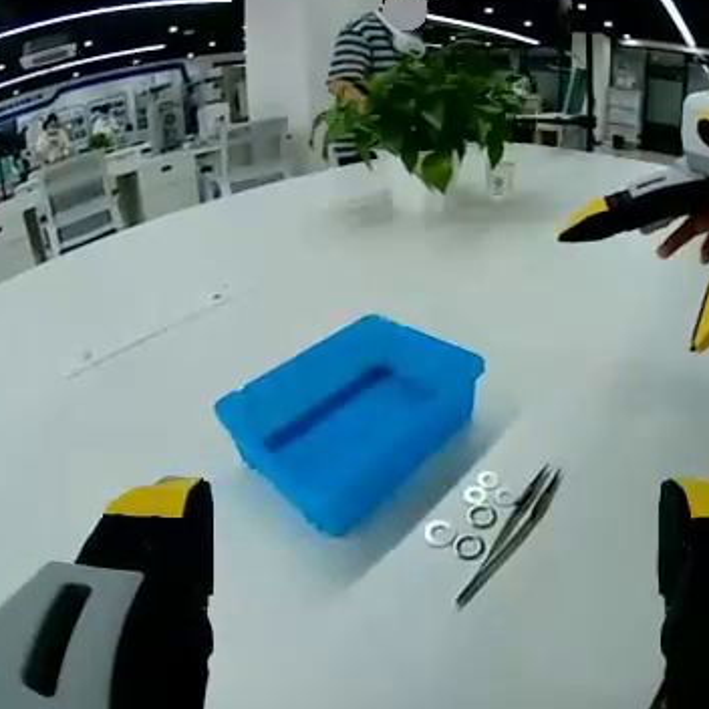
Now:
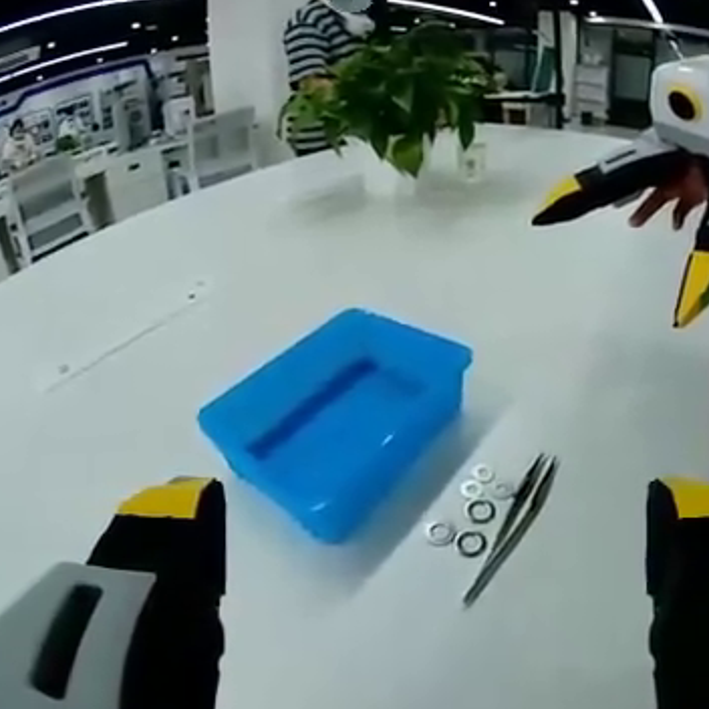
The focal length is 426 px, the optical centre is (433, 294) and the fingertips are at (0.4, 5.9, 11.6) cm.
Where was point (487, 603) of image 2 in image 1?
[480, 606]
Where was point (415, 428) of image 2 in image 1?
[424, 432]
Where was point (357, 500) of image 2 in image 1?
[363, 498]
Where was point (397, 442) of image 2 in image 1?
[406, 445]
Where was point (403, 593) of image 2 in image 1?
[400, 590]
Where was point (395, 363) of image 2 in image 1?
[410, 370]
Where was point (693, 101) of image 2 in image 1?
out of view
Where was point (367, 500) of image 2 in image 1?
[372, 499]
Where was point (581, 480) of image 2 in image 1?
[585, 490]
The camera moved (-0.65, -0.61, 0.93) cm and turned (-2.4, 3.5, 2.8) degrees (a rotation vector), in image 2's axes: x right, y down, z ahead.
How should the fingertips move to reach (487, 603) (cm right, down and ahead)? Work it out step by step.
In image 1: (480, 606)
Lens distortion: large, but it has little effect on this depth
With the camera's turn undone = (480, 606) rotated by (2.4, -3.5, -2.8) degrees = (467, 576)
Shift in y = 576 − 603 = -27 px
Pixels from centre = 576 − 294 = 282 px
Depth = (focal length × move down − pixels from centre × move ahead) / shift = (426 × (-0.61) − 282 × 0.93) / (-27) = (-259.86 − 262.26) / (-27) = -522.12 / (-27) = 19.3 cm
Right of the camera ≈ 3.0 cm
Down from the camera ≈ 17.5 cm
Offset = (right, down, depth) − fingertips = (3.0, 17.5, 19.3) − (0.4, 5.9, 11.6) = (2.6, 11.6, 7.7) cm
Is that point where the fingertips would close? no
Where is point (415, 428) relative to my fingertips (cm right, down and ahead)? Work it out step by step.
In image 1: (424, 432)
Lens distortion: small
With the camera's turn undone = (424, 432) rotated by (2.4, -3.5, -2.8) degrees = (404, 414)
Shift in y = 414 − 428 = -14 px
Pixels from centre = 414 − 294 = 120 px
Depth = (focal length × move down − pixels from centre × move ahead) / shift = (426 × (-0.61) − 120 × 0.93) / (-14) = (-259.86 − 111.6) / (-14) = -371.46 / (-14) = 26.5 cm
Right of the camera ≈ -1.2 cm
Down from the camera ≈ 8.7 cm
Offset = (right, down, depth) − fingertips = (-1.2, 8.7, 26.5) − (0.4, 5.9, 11.6) = (-1.6, 2.8, 14.9) cm
Is that point where the fingertips would close? no
